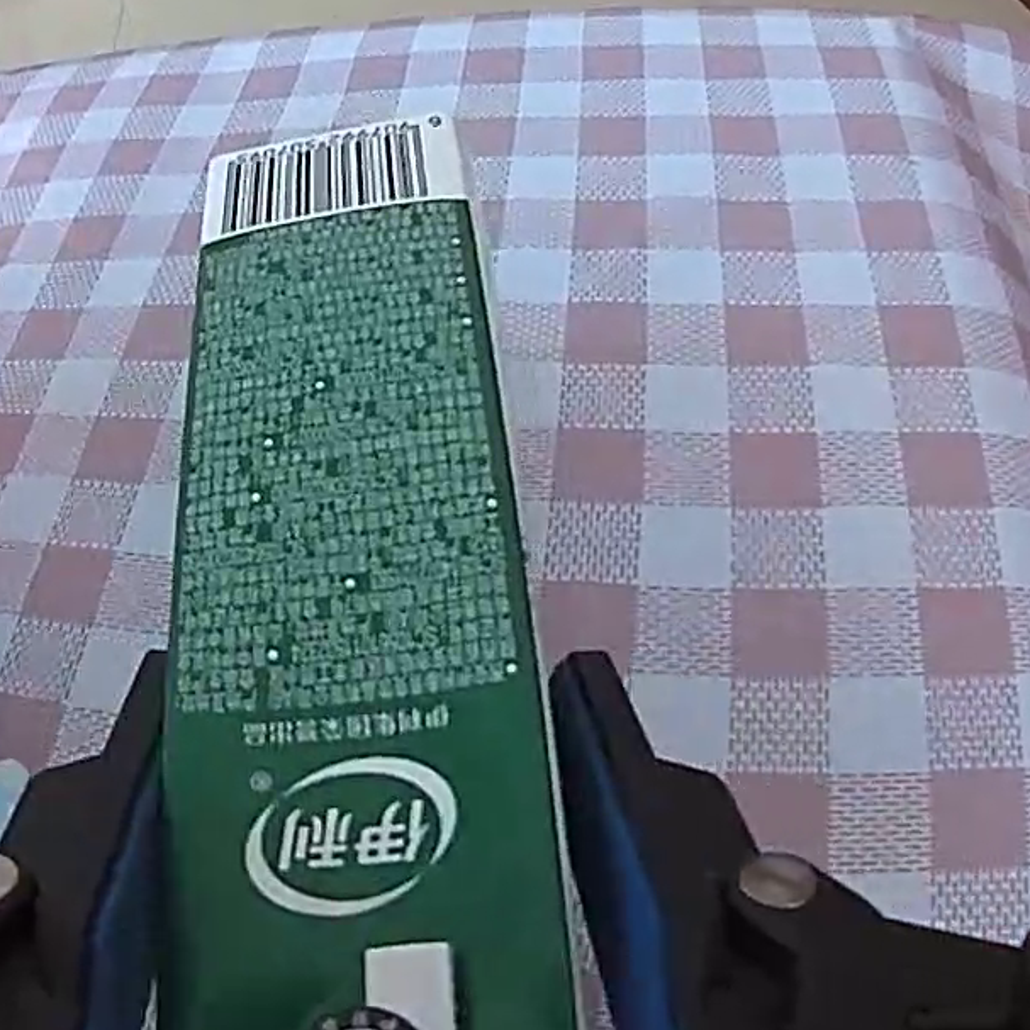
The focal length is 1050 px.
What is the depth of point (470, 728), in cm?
9.3
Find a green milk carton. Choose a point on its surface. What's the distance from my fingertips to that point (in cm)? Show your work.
Where the fingertips would meet: at (376, 699), depth: about 12.9 cm
Green milk carton: at (362, 968), depth: about 8.0 cm
Forward = object depth - fingertip depth = 8.0 - 12.9 = -4.9 cm
Right of the fingertips: about -0.2 cm
Down from the fingertips: about 1.1 cm
Distance = sqrt(forward^2 + right^2 + down^2) = sqrt((-4.9)^2 + (-0.2)^2 + 1.1^2) = 5.0 cm
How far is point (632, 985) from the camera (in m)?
0.07
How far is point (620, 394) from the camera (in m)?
0.17
